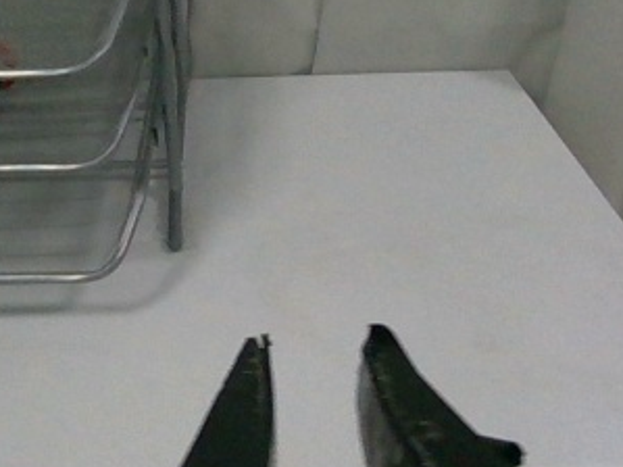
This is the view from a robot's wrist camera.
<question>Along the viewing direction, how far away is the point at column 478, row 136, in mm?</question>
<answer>Approx. 698 mm.</answer>
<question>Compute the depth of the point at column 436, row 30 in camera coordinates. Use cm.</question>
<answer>Approx. 76.6 cm.</answer>
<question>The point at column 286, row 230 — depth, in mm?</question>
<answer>Approx. 580 mm.</answer>
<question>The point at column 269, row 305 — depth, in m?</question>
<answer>Approx. 0.518 m.</answer>
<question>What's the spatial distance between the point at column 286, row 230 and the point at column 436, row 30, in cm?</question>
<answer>Approx. 29.2 cm.</answer>
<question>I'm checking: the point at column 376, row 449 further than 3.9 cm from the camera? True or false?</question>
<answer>True.</answer>
